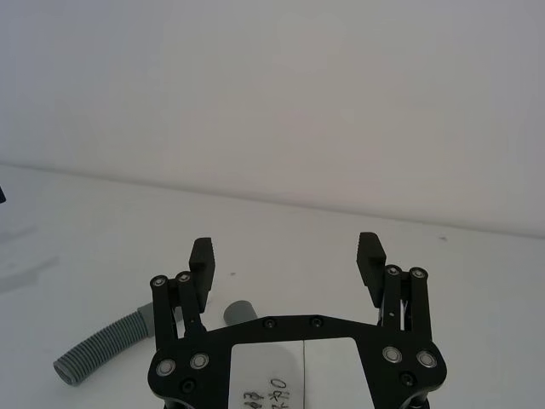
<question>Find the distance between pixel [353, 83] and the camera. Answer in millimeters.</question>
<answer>377</answer>
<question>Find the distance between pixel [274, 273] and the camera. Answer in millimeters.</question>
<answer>344</answer>
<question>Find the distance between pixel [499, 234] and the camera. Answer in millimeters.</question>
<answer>410</answer>
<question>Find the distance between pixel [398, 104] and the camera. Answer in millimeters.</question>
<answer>372</answer>
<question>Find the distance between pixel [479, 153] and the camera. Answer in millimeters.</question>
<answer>373</answer>
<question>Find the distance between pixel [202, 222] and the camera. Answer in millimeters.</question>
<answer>411</answer>
